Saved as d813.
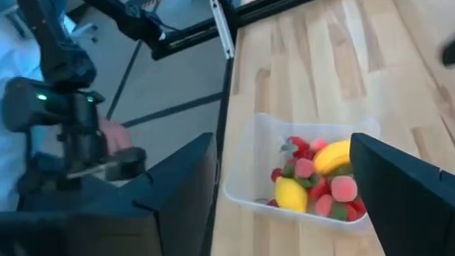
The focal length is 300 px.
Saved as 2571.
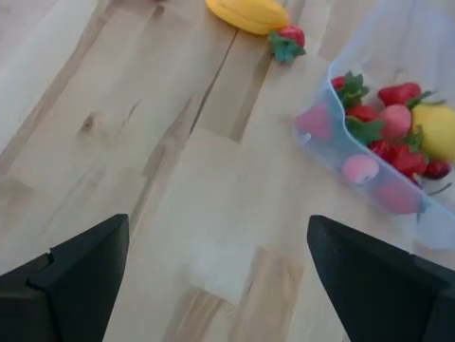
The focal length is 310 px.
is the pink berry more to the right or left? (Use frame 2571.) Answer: Right.
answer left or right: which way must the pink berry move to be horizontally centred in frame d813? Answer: Left.
